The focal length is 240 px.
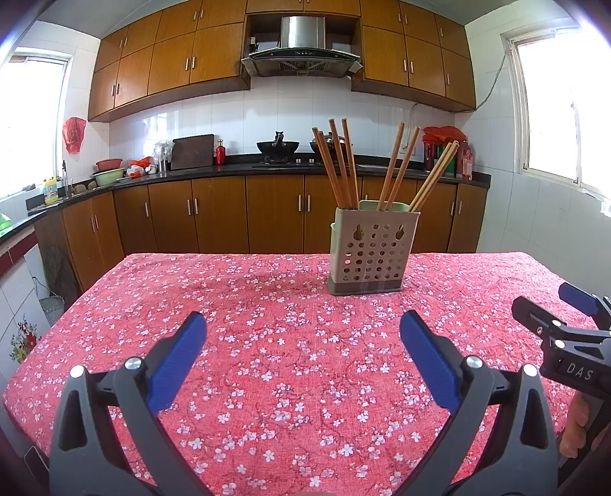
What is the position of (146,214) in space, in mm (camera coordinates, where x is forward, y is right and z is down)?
(1445, -1166, -256)

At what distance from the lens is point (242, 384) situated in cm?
20.6

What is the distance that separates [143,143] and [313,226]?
73.76 inches

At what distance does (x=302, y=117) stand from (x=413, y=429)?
81.37 inches

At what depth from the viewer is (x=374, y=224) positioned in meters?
0.324

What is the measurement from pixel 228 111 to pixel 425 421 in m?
2.200

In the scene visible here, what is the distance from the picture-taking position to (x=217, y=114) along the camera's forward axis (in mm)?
1713

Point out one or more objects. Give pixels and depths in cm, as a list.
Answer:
- dark counter (228,170): 141.5 cm
- wok (282,146): 148.1 cm
- beige perforated utensil holder (372,254): 34.8 cm
- red flowered cloth (267,328): 29.0 cm

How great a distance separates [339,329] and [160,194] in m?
1.606

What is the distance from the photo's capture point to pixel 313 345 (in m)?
0.265

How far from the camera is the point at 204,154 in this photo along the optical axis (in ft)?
5.799

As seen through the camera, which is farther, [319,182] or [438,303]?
[319,182]

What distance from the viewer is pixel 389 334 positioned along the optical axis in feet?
0.908

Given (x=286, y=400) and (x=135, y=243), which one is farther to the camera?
(x=135, y=243)

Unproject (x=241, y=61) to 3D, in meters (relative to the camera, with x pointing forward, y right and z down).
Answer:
(1.233, -0.447, -1.343)

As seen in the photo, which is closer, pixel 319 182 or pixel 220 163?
pixel 319 182

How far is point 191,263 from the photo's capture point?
0.452 metres

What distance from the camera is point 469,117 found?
60.00 inches
